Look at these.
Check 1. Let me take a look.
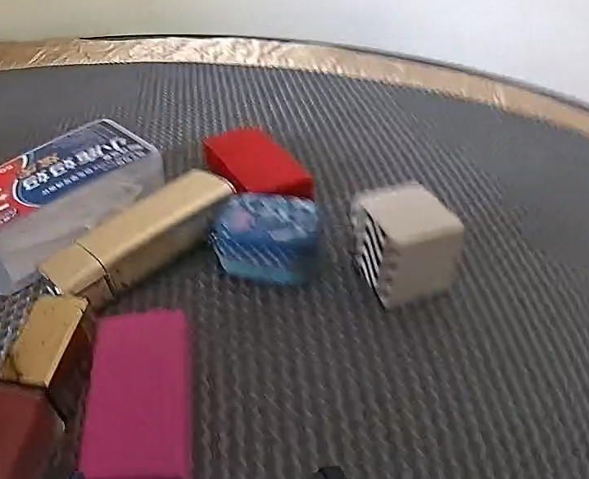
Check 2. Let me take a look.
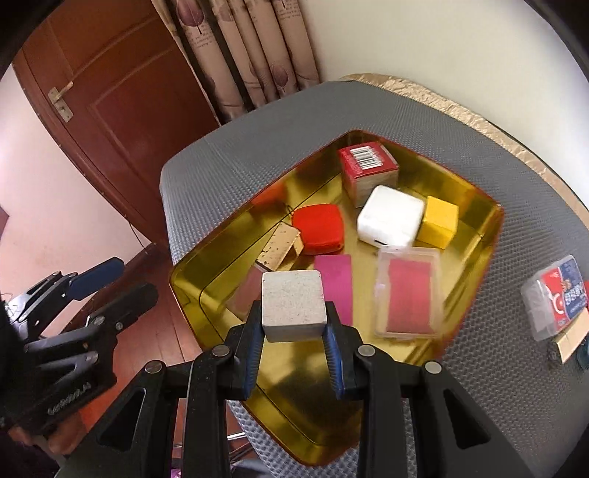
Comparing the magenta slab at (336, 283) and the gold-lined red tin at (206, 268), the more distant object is the gold-lined red tin.
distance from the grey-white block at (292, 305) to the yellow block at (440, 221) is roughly 14 cm
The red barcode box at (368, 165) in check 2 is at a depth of 19 cm.
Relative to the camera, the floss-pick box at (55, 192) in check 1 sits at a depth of 20 cm.
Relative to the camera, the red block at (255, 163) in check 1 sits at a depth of 25 cm.
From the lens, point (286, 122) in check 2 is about 35 cm away.
